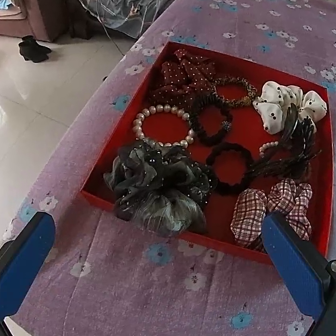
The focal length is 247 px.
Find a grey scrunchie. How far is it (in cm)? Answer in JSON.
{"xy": [157, 184], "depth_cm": 18.7}
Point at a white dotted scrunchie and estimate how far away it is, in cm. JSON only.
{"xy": [289, 107], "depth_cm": 26.2}
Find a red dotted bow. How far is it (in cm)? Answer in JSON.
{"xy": [185, 75], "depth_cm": 29.4}
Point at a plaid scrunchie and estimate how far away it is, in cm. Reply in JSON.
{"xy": [273, 204], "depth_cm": 20.4}
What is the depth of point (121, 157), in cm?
19.3
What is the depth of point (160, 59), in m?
0.312
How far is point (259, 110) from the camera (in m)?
0.279
